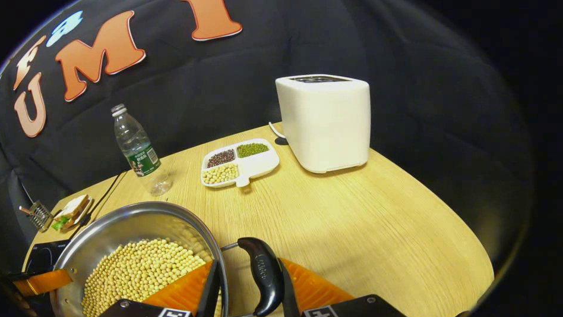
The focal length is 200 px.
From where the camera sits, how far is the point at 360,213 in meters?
0.226

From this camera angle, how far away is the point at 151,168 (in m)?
0.303

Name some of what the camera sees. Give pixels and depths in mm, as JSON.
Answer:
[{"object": "pot", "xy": [125, 229], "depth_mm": 170}]

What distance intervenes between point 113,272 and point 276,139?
0.436 m

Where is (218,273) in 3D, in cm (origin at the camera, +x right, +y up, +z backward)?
(-4.0, -9.0, -10.3)

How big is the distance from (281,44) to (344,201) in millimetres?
579

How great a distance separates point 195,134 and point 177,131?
0.066m

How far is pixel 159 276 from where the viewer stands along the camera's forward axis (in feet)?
0.450

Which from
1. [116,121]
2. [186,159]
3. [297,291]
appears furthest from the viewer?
[186,159]

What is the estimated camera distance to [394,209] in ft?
0.721

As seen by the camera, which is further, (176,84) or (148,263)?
(176,84)

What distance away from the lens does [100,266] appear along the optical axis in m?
0.127

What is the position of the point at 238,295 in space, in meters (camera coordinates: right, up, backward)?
(-0.035, -0.151, -0.137)

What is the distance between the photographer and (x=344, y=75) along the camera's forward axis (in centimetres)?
62.5

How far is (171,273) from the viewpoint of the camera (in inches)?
5.64

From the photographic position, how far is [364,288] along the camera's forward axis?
133 mm

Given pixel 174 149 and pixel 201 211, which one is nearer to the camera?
pixel 201 211

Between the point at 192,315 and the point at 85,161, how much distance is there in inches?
31.54
